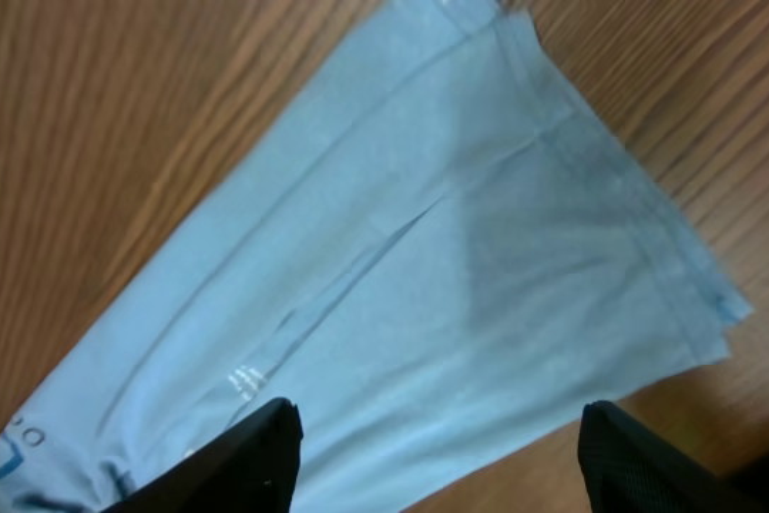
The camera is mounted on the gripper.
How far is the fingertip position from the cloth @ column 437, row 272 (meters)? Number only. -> 0.156
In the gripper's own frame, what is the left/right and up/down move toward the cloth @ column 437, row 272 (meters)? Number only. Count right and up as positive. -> [-0.001, -0.041]
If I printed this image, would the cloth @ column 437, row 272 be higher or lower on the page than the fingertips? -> higher
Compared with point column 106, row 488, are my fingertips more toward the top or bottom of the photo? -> top
